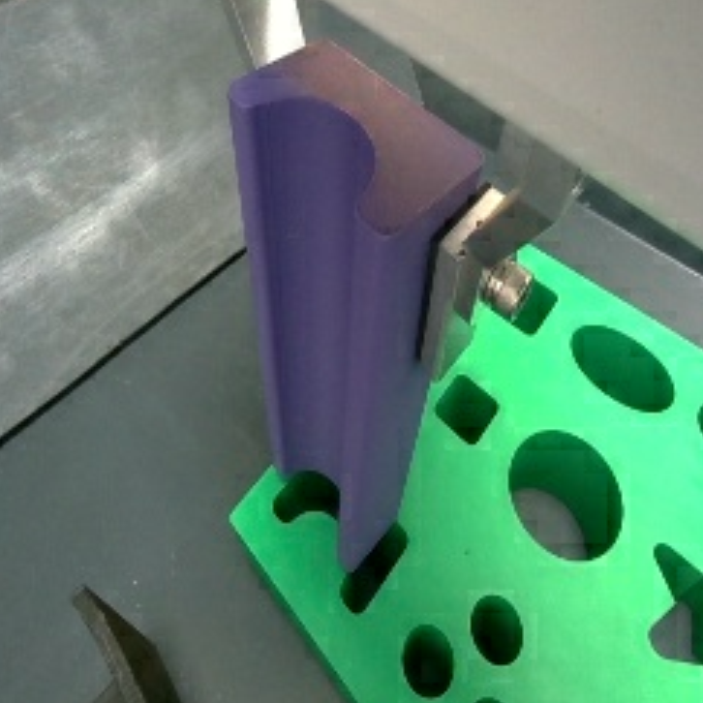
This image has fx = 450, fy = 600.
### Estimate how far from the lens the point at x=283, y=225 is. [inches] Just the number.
6.0

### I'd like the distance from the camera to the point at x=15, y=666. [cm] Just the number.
24.5

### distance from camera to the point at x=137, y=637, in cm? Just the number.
22.2

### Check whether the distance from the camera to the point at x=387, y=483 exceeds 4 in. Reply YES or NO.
YES

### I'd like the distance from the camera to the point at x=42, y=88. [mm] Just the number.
337

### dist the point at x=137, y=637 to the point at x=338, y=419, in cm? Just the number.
13.4

